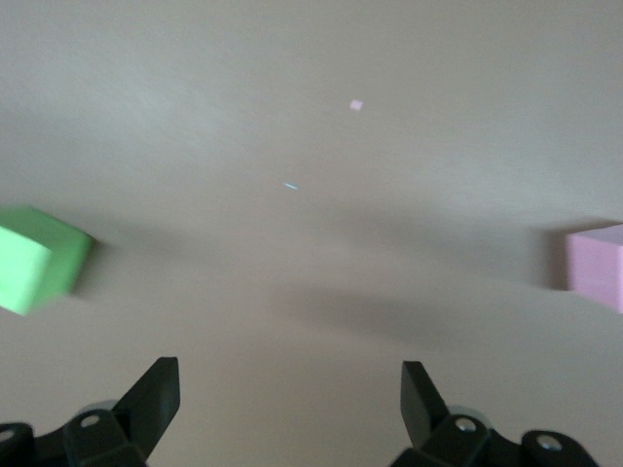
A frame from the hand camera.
If the pink cube located at 594,250 and the green block located at 44,252 traded places in a tray, with the pink cube located at 594,250 moving to where the green block located at 44,252 is, which way in the image would the pink cube located at 594,250 move, right or left?
left
For someone opposite the camera, to bring the pink cube located at 594,250 closer to the green block located at 44,252, should I say move it to your right or left?
right
